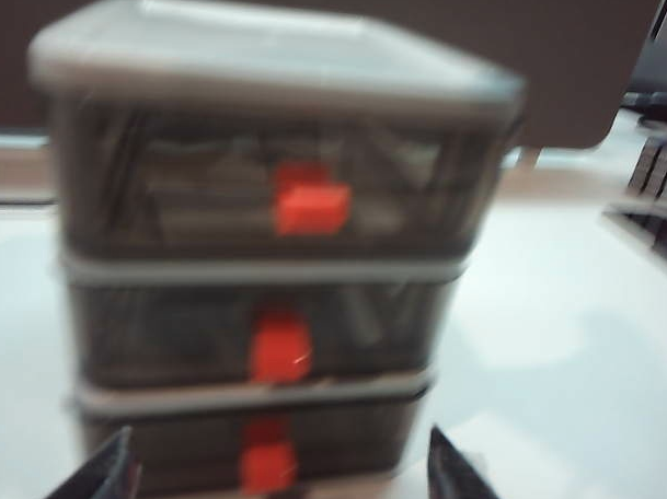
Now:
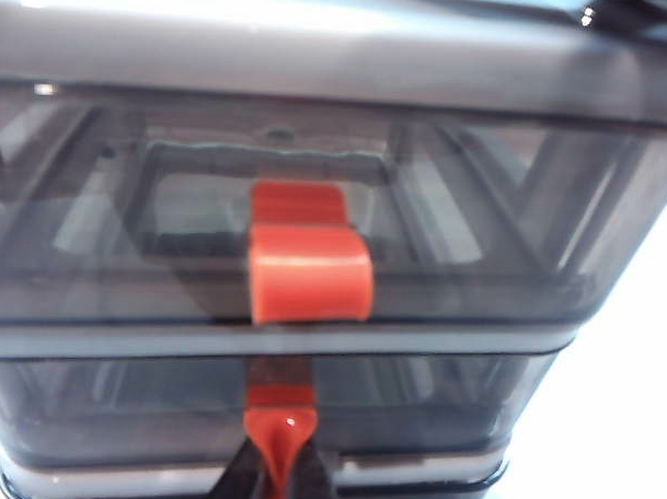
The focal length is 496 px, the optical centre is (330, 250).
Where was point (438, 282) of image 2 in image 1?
[375, 228]
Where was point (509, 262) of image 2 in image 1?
[414, 214]
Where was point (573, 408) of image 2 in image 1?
[495, 378]
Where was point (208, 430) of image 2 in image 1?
[234, 343]
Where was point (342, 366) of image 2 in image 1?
[321, 291]
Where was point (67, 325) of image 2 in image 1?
[161, 255]
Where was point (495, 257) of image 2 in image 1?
[406, 211]
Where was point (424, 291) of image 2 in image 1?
[368, 233]
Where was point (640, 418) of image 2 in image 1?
[546, 383]
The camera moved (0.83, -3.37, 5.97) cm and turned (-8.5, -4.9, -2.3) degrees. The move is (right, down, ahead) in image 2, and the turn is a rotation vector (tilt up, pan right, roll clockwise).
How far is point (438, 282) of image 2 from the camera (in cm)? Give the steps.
Same point in image 1: (375, 228)
Lens distortion: small
With the camera's turn undone = (375, 228) rotated by (8.5, 4.9, 2.3) degrees = (422, 155)
Parallax in y = 155 - 282 = -127 px
Pixels from centre = 155 - 250 = -95 px
Depth = (focal length * move down - pixels from centre * move ahead) / parallax = (496 * (-3.37) - (-95) * 5.97) / (-127) = (-1671.52 - (-567.15)) / (-127) = -1104.37 / (-127) = 8.7 cm
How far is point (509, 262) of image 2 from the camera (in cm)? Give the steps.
Same point in image 1: (414, 214)
Lens distortion: small
With the camera's turn undone = (414, 214) rotated by (8.5, 4.9, 2.3) degrees = (464, 142)
Parallax in y = 142 - 262 = -120 px
Pixels from centre = 142 - 250 = -108 px
Depth = (focal length * move down - pixels from centre * move ahead) / parallax = (496 * (-3.37) - (-108) * 5.97) / (-120) = (-1671.52 - (-644.76)) / (-120) = -1026.76 / (-120) = 8.6 cm
